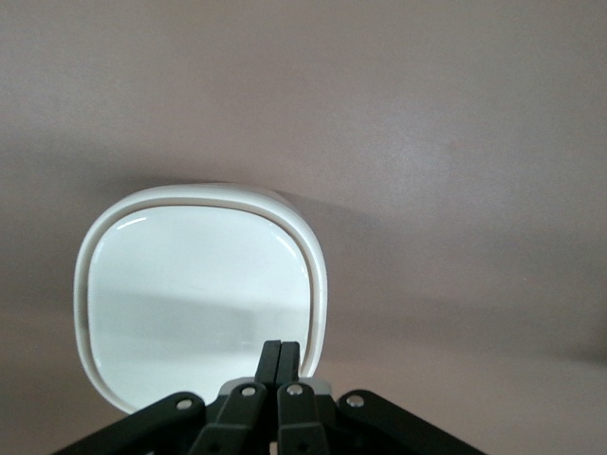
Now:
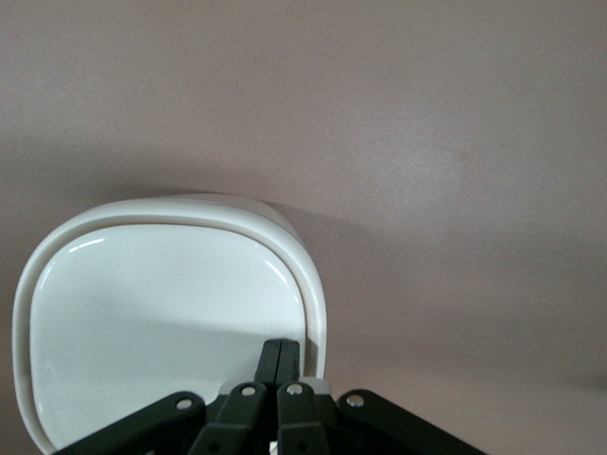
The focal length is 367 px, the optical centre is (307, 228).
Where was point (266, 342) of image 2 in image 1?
moved
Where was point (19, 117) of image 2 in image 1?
[56, 116]
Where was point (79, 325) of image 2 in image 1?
[126, 288]
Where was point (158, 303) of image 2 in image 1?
[191, 270]
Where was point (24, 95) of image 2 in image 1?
[61, 96]
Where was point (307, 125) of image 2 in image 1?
[311, 122]
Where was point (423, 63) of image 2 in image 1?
[414, 66]
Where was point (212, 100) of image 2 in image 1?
[227, 99]
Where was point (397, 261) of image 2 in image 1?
[392, 243]
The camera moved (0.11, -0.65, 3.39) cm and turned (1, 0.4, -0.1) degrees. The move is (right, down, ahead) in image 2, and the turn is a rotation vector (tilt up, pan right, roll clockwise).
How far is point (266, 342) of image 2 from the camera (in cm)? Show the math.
In image 1: it moved, so can't triangulate
Depth by eye: about 14.9 cm
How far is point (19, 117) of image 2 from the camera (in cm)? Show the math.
In image 1: (56, 116)
Lens distortion: small
Corrected for the turn = (56, 116) rotated by (-1, -0.4, 0.1) degrees = (54, 122)
Shift in x = 54 - 19 = 35 px
Pixels from centre = 54 - 307 = -253 px
Depth = (focal length * move right - pixels from centre * move ahead) / shift = (367 * 0.11 - (-253) * 3.39) / 35 = (40.37 - (-857.67)) / 35 = 898.04 / 35 = 25.7 cm
